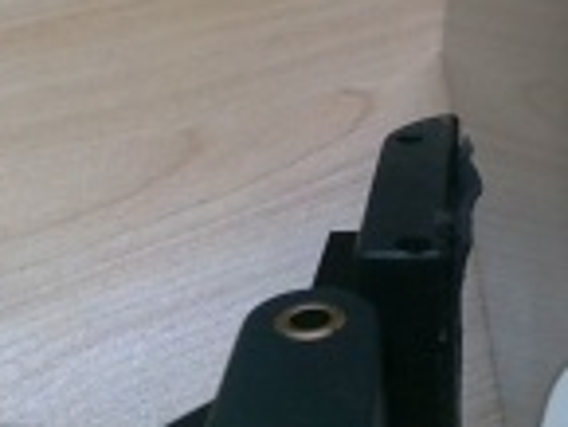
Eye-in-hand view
The point at <276, 378> is how far from the camera (cm)?
7.0
Distance of the point at <142, 170> from the lens (cm)?
20.6
Less than 15 centimetres between the lens and the point at <158, 80>? Return a boolean.
False
